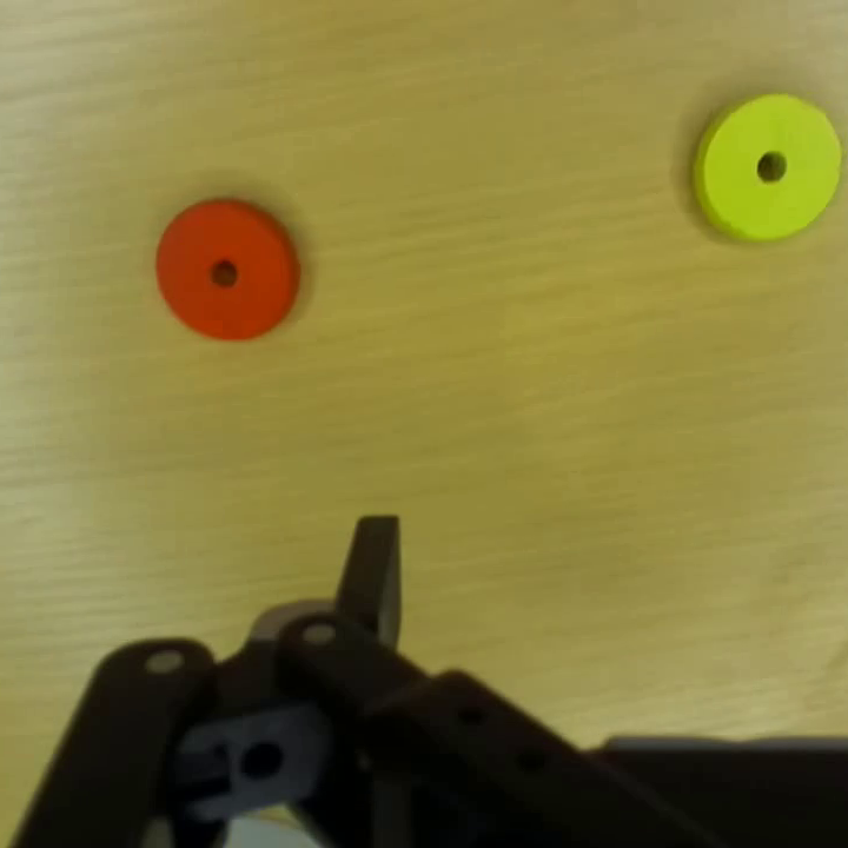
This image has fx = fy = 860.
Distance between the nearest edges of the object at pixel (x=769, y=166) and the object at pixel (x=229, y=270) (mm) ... 105
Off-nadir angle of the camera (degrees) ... 18
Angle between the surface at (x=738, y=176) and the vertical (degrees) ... 87
